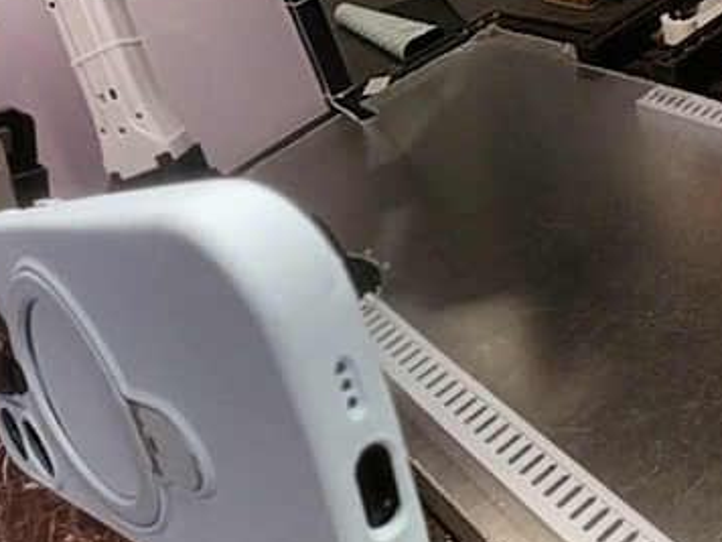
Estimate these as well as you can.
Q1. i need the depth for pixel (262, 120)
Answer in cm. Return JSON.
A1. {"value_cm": 81.1}

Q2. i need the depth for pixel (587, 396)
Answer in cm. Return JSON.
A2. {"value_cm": 40.9}

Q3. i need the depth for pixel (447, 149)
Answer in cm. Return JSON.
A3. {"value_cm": 69.1}

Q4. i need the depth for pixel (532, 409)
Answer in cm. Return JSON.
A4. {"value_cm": 41.9}

